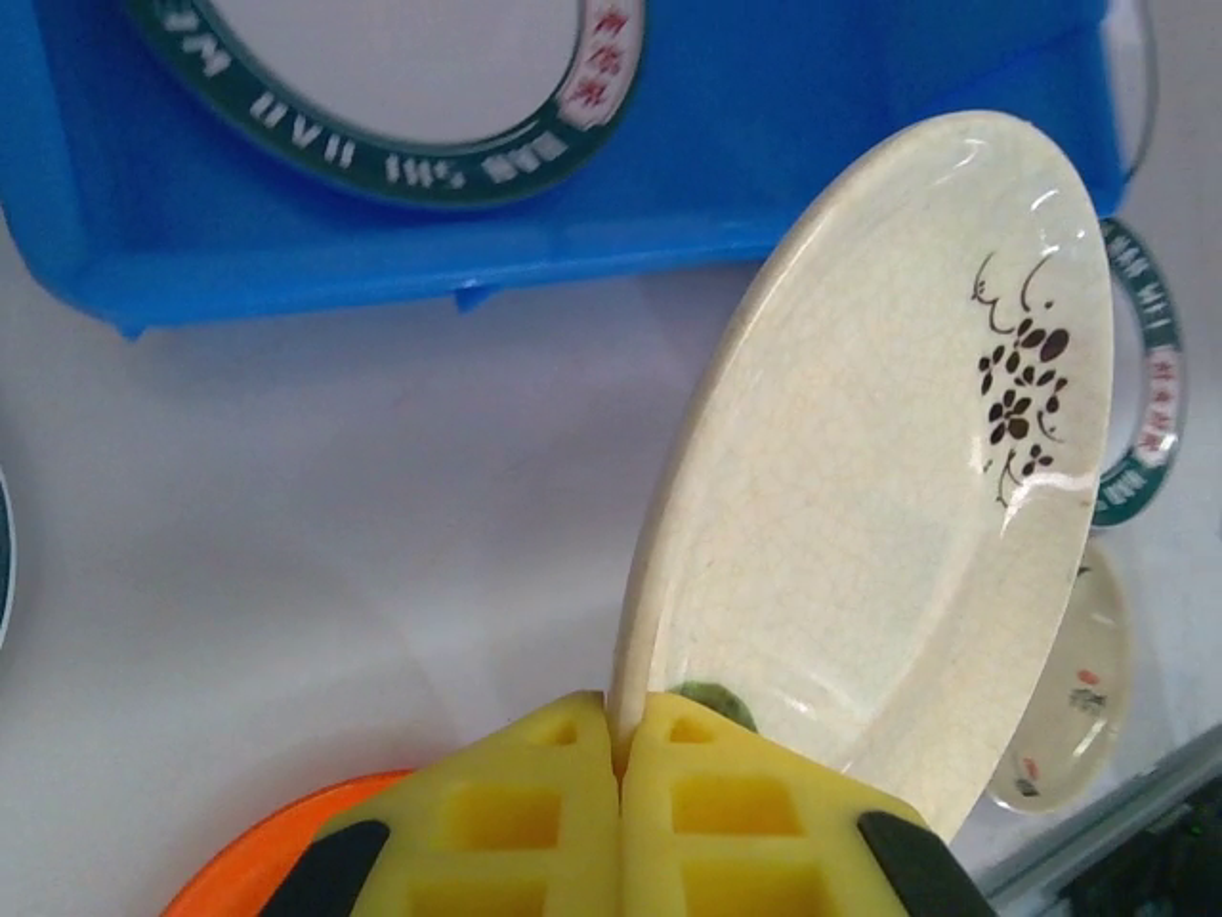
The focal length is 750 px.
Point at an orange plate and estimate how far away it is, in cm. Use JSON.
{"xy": [249, 870], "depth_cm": 22.2}
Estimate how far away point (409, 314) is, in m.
0.263
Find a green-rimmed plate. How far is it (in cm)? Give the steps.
Pixel: (455, 104)
Edge pixels: (210, 104), (623, 104)
Size in pixels = 623 - 210 = 413 px
Real size ≈ 13.7 cm
Depth = focal length * real size / size in pixels = 750 * 13.7 / 413 = 24.9 cm
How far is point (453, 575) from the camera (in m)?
0.268
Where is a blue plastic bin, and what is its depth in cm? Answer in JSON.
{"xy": [155, 220], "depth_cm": 22.3}
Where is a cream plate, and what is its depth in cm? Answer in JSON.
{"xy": [1066, 734], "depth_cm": 41.7}
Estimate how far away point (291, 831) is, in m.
0.229
